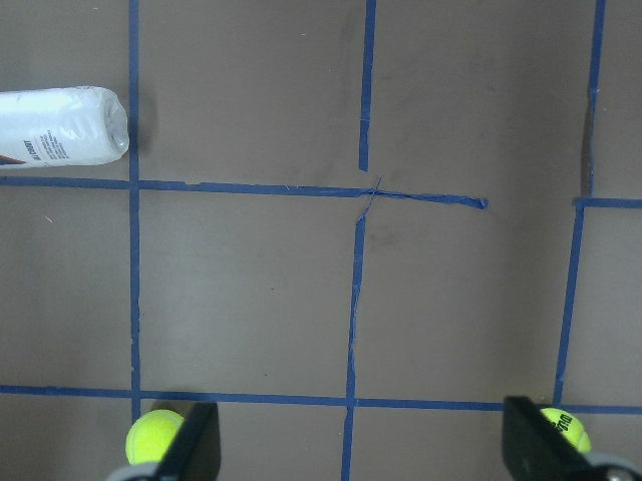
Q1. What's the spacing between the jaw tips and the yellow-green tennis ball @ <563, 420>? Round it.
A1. 0.44 meters

